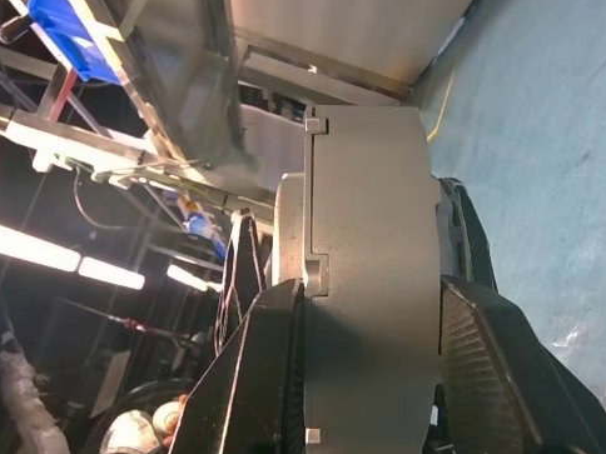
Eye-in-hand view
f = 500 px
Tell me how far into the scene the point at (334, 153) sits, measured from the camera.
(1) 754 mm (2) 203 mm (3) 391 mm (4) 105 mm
(4)
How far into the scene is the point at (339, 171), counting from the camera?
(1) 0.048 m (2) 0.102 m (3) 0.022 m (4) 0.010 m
(2)
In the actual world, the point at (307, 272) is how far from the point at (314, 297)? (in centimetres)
0.5 cm.
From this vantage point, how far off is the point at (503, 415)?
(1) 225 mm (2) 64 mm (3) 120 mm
(2)
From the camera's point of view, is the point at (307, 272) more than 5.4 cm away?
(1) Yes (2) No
(1)
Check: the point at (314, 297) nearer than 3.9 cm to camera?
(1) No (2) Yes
(1)
